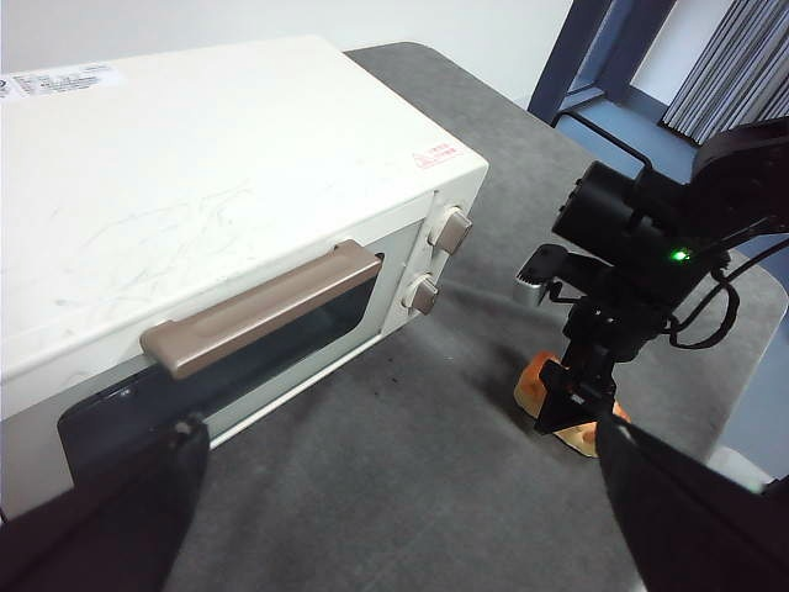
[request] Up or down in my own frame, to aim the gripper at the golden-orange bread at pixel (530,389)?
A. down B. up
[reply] A
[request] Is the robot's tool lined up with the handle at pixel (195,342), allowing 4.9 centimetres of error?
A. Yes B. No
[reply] B
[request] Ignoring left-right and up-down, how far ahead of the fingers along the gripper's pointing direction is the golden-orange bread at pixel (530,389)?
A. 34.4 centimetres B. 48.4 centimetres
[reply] A
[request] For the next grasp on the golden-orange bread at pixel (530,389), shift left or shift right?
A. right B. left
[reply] A
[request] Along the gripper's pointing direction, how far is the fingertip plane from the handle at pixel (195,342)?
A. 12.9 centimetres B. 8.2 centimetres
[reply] A
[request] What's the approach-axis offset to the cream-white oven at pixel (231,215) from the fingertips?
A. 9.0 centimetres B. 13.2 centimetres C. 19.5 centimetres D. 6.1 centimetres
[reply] C
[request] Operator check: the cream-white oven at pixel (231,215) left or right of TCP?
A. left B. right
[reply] A
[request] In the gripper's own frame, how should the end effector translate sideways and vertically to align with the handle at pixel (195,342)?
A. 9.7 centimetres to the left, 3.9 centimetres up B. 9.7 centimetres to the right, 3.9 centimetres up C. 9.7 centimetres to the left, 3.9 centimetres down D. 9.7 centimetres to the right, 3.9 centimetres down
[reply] C
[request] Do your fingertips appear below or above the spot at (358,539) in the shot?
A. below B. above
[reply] B
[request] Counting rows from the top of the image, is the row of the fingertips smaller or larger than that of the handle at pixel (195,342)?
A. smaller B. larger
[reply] B
